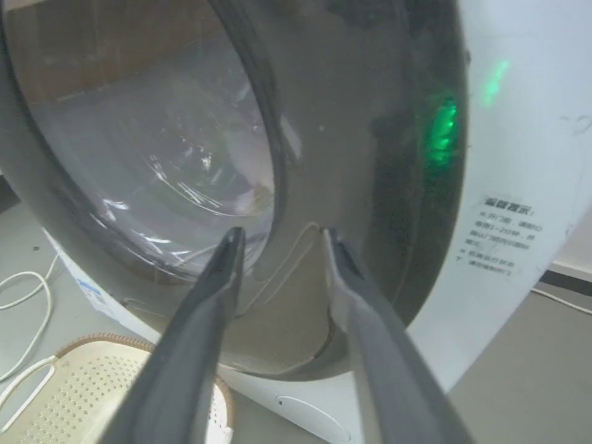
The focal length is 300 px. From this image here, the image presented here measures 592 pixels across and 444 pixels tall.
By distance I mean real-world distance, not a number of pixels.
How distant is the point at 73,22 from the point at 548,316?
949mm

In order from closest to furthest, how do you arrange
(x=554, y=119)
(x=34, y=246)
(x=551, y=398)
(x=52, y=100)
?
(x=554, y=119)
(x=52, y=100)
(x=551, y=398)
(x=34, y=246)

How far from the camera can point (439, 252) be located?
140 millimetres

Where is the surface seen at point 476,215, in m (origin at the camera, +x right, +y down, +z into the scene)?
(0.094, -0.003, 0.163)

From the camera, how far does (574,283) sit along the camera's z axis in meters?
0.707

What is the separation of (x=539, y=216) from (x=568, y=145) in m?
0.036

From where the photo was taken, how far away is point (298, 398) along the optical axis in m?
0.405

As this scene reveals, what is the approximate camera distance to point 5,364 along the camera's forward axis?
0.546 m

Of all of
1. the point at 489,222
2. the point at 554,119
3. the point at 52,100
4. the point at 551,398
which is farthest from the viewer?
the point at 551,398

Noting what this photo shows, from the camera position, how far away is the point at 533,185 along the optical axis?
14.4 centimetres

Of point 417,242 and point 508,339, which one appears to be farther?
point 508,339

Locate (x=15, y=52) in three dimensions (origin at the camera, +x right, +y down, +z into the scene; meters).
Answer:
(-0.262, -0.159, 0.251)

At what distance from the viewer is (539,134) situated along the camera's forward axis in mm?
132

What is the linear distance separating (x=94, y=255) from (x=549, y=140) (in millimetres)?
420

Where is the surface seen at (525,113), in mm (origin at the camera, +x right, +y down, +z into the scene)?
(97, -46, 130)

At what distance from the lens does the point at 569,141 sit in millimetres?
129

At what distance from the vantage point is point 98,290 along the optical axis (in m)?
0.519

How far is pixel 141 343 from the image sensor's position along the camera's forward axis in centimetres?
43.8

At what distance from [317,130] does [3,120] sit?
36.3 centimetres

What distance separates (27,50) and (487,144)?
37.6 cm

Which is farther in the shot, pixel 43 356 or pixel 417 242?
pixel 43 356

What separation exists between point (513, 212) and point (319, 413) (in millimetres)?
372

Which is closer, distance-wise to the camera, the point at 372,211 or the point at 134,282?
the point at 372,211
